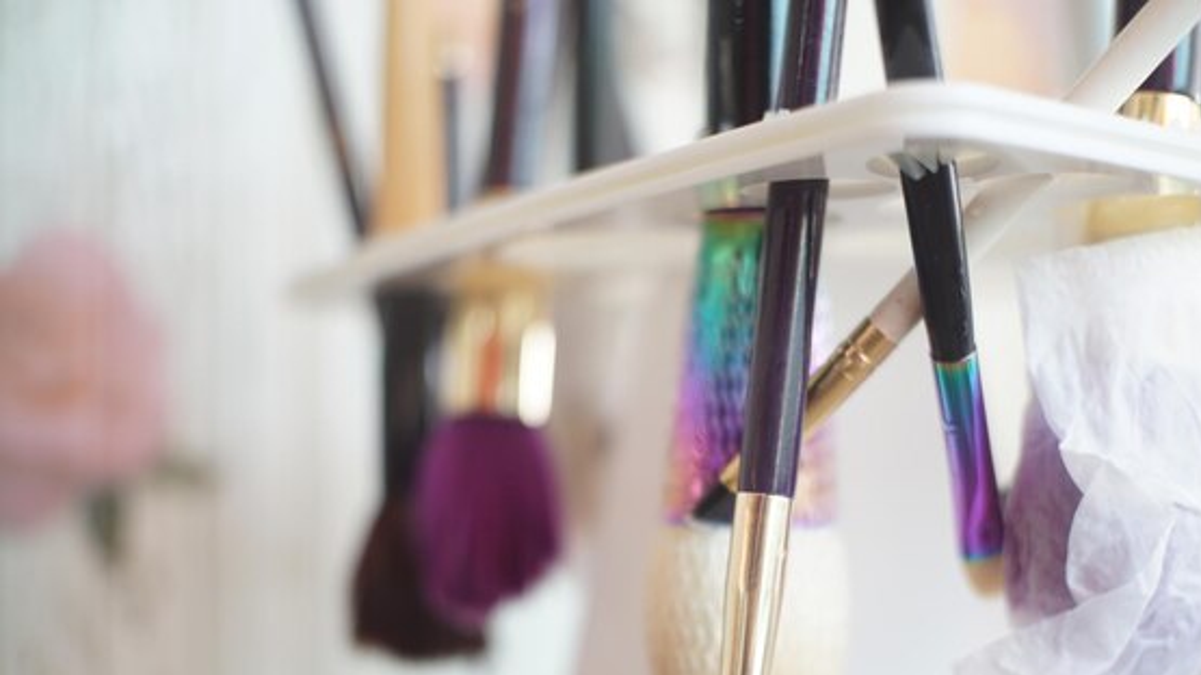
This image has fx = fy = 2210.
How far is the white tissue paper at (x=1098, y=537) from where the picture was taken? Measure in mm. 304
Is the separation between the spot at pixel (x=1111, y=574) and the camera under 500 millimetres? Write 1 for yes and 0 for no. 1
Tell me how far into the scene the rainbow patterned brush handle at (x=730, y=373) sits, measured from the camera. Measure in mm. 330
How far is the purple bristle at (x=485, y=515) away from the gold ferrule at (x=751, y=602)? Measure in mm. 135
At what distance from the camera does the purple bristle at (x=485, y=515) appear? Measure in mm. 422
